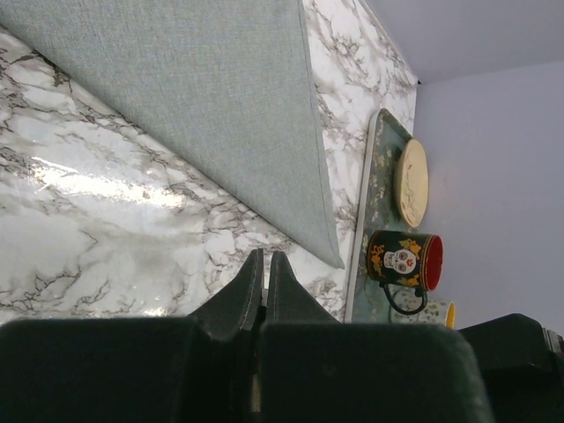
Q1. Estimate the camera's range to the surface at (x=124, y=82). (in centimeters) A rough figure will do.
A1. 28 cm

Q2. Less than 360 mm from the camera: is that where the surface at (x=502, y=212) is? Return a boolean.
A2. false

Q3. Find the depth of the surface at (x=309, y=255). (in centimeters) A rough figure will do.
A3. 52 cm

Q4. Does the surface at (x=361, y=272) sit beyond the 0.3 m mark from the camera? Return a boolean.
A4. true

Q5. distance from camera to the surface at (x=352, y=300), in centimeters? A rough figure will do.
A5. 62 cm

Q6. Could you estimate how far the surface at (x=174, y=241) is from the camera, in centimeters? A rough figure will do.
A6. 34 cm

